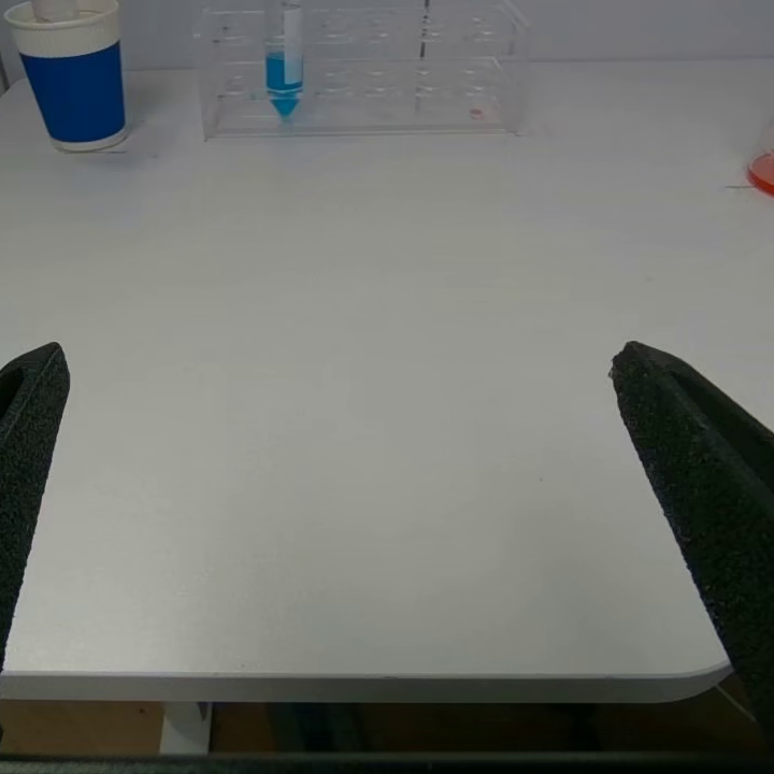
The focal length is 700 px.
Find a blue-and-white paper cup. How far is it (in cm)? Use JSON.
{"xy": [72, 49], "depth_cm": 46.9}
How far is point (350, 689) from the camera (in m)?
0.214
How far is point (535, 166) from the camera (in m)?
0.474
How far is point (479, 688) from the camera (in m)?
0.212
